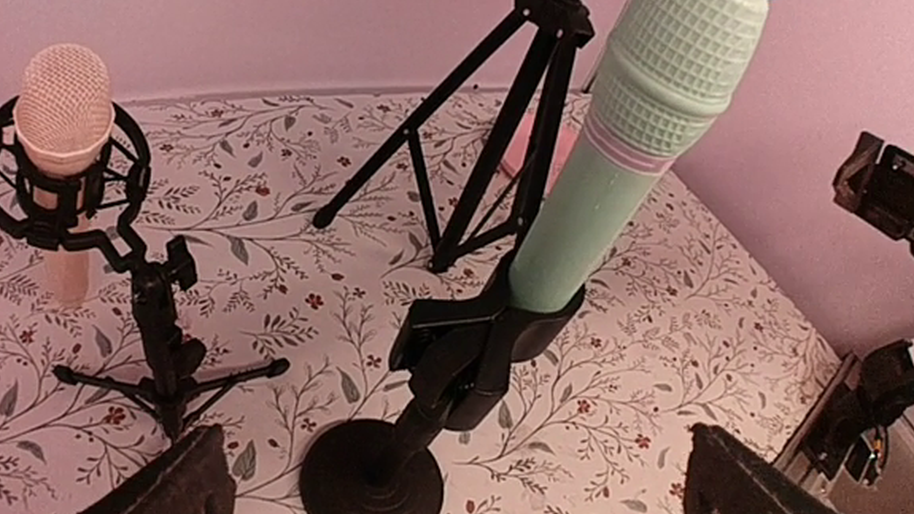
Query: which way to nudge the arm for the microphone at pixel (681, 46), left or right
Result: I'd say right.
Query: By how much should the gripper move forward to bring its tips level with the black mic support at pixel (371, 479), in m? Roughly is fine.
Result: 0.17 meters more.
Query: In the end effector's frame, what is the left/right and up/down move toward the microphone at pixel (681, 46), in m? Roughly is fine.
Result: Aligning the claw with the microphone at pixel (681, 46) in the end effector's frame takes 0.06 meters right and 0.06 meters up.
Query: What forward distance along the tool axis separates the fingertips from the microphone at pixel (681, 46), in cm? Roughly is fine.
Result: Around 8 centimeters forward.
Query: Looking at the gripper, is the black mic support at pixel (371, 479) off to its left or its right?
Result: That's left.
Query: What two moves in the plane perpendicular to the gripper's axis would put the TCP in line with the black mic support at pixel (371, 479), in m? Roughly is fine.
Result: The gripper should go 0.06 meters left and 0.26 meters down.
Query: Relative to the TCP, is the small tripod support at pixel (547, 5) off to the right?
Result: yes
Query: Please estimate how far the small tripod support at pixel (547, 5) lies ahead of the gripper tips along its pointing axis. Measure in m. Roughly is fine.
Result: I'd say 0.33 meters.
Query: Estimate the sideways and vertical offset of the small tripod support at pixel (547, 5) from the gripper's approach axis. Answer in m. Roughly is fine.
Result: Go 0.06 meters right and 0.05 meters up.
